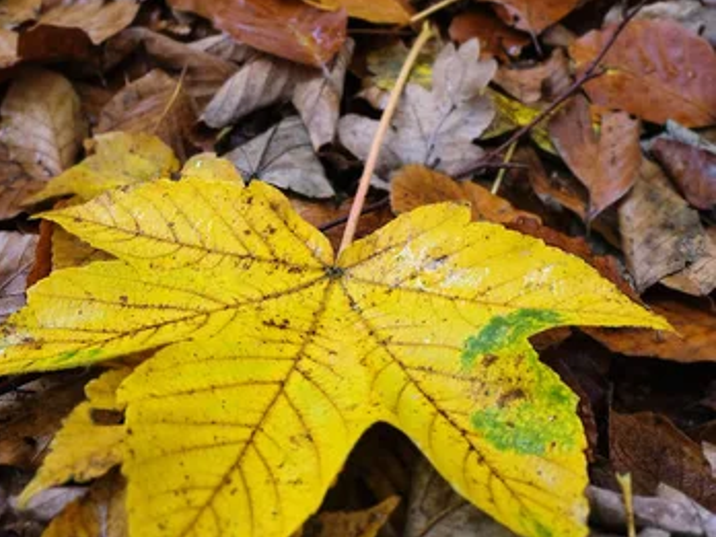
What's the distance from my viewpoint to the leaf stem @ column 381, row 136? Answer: about 24.3 centimeters
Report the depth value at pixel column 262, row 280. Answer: about 19.1 centimeters
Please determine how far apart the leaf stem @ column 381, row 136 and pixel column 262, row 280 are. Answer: about 6.8 centimeters
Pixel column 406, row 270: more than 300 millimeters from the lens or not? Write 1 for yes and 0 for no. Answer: 0
